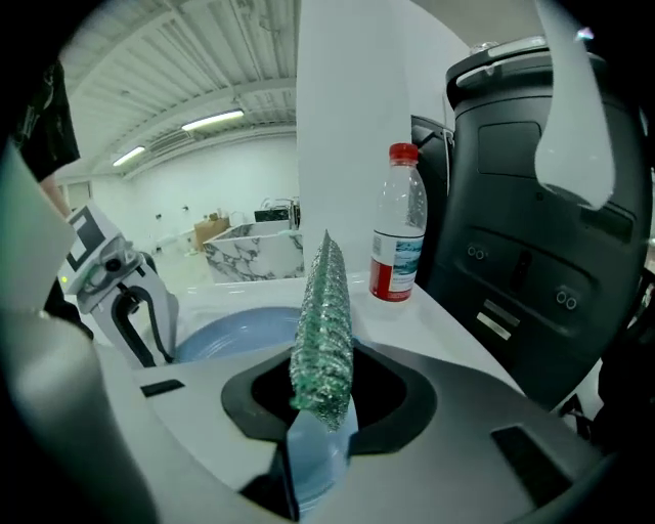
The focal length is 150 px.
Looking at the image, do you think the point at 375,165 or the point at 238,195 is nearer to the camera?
the point at 375,165

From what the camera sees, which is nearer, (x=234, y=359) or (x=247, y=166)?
(x=234, y=359)

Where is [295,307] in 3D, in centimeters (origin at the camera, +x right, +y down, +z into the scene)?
(-5.6, 7.4, 24.1)

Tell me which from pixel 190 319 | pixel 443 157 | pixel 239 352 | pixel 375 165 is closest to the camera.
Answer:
pixel 239 352

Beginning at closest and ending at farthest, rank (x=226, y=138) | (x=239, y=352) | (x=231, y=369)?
(x=231, y=369)
(x=239, y=352)
(x=226, y=138)

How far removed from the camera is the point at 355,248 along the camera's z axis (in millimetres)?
342

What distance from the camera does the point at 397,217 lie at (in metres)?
0.161

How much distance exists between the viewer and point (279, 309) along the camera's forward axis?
0.227 m

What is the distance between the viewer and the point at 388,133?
0.820 feet

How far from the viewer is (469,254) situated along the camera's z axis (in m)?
0.326

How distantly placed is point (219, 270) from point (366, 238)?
2.126 feet

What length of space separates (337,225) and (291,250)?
1.218 feet

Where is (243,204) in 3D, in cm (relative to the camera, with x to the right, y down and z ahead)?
(-210.3, -140.3, 333.0)

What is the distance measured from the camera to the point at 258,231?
3.239 ft

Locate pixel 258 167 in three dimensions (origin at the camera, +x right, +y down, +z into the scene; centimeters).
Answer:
(-165.7, -219.9, 307.1)

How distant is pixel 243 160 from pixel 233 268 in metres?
3.718

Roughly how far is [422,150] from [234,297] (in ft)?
2.817

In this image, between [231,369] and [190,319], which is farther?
[190,319]

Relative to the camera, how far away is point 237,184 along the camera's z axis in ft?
10.327

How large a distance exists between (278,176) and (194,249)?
2573mm

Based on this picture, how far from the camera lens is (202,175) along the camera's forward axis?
288.2cm

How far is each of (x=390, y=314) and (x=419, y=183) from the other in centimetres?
17.7

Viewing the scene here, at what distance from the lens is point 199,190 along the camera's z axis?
118.24 inches
